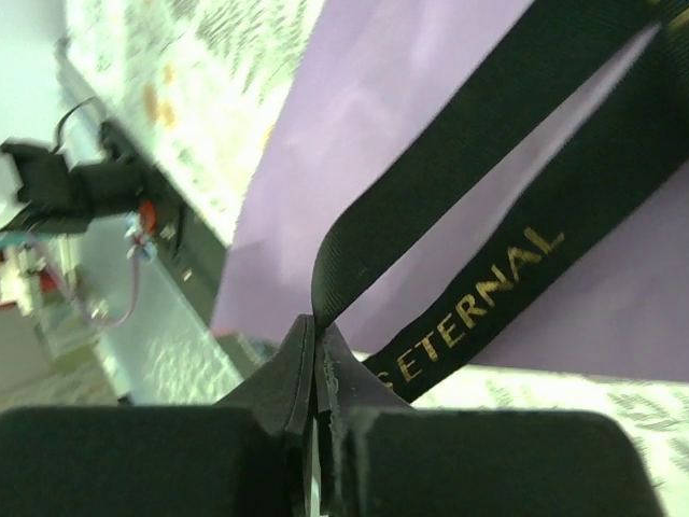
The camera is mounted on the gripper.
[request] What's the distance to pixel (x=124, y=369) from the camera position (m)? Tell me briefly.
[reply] Looks like 0.776 m.
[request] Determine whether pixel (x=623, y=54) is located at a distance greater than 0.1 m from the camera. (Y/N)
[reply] Y
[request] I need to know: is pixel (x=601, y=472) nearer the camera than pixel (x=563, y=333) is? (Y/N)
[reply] Y
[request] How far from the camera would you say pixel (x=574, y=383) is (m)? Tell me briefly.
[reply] Roughly 0.218 m from the viewpoint.
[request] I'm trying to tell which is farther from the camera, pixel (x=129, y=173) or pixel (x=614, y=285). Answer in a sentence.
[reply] Pixel (x=129, y=173) is the more distant one.
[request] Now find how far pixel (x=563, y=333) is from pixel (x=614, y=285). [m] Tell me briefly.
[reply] About 0.032 m, straight-line.
